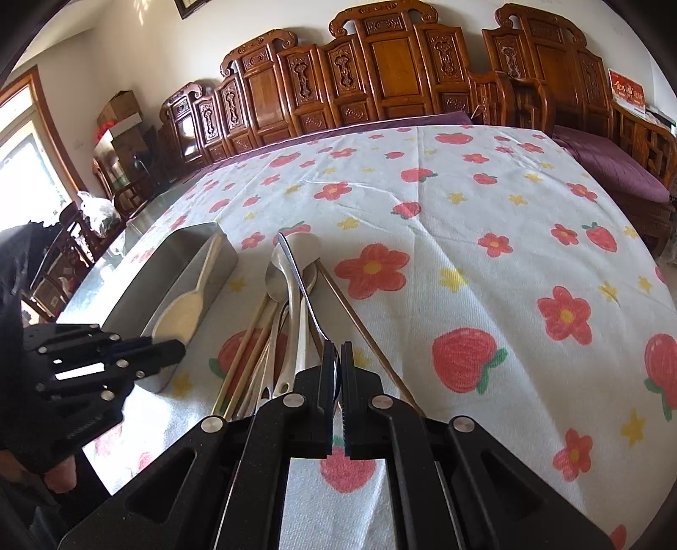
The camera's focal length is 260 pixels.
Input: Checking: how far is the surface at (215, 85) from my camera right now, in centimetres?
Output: roughly 115 cm
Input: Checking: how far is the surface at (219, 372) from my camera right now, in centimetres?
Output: roughly 21 cm
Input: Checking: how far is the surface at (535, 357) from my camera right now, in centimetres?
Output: roughly 14 cm
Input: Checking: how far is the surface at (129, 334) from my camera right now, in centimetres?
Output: roughly 26 cm
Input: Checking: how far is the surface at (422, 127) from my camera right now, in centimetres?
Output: roughly 50 cm
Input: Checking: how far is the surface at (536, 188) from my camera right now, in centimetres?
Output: roughly 26 cm
